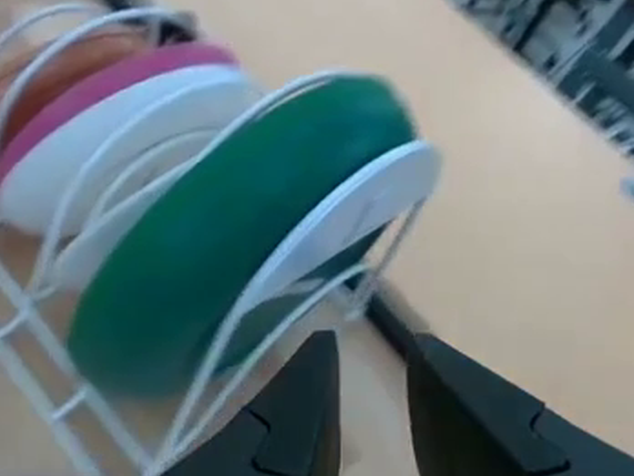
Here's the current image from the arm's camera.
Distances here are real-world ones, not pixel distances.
What distance separates the spot at pixel column 567, row 367 from the spot at pixel column 166, row 248? A rough figure will do. Answer: About 20 in.
Does the camera see the spot at pixel column 166, row 248 from a shorter distance than the spot at pixel column 478, row 464? (Y/N) Answer: N.
am i right that the spot at pixel column 6, row 287 is further from camera than the spot at pixel column 261, row 128
(Y/N) Answer: Y.
What is the distance between the camera and the spot at pixel column 35, row 181? A rough figure will do. Answer: About 15 in.
How far into the scene is the spot at pixel column 567, row 367, counting from the camera? A rough figure will do. Answer: About 25 in.
what is distance of the spot at pixel column 99, row 137 to the camera
A rough figure will do. Answer: About 14 in.
